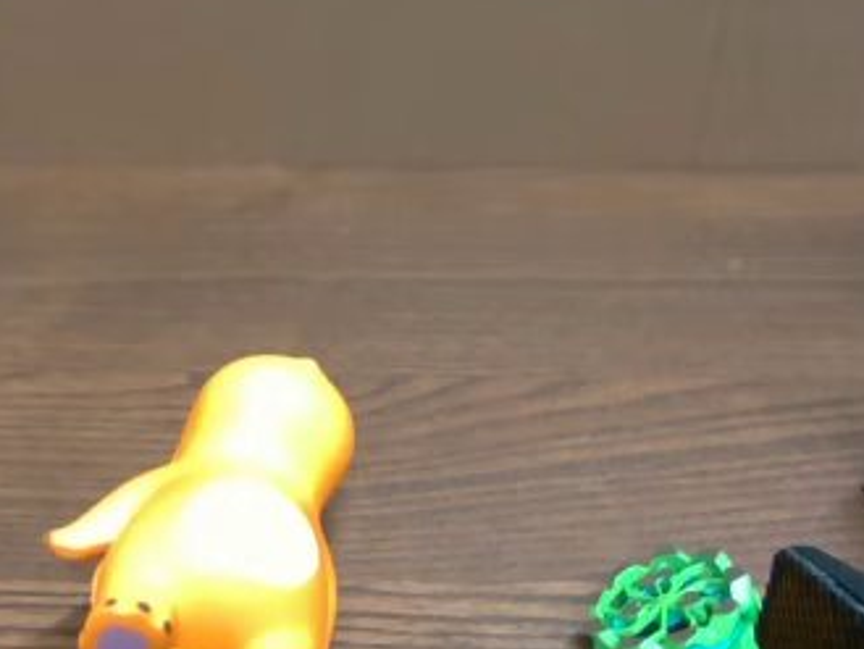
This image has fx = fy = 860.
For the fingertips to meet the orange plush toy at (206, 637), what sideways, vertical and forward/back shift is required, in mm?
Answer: 36 to the left, then 100 down, then 78 forward
